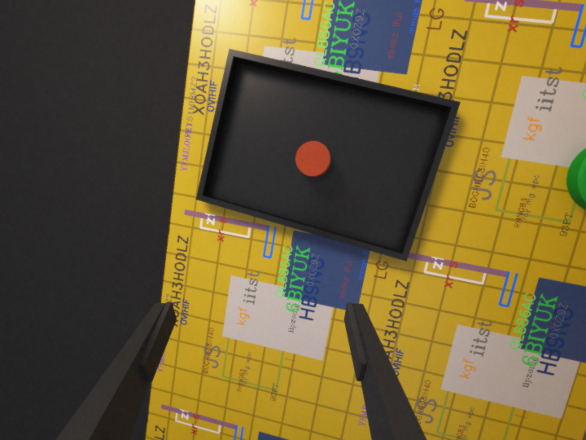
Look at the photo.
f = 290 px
Camera-to-tray at column 358, row 135 range?

391 millimetres.

how far away is the cylinder at column 312, row 159 from the tray at column 358, row 135

76 millimetres.

Along the camera's optical axis, how much farther is the spot at column 120, row 307 than the spot at column 255, row 367?

720 millimetres.

Q: distance between the spot at column 88, row 356 and the spot at column 531, row 114?

1595 millimetres.

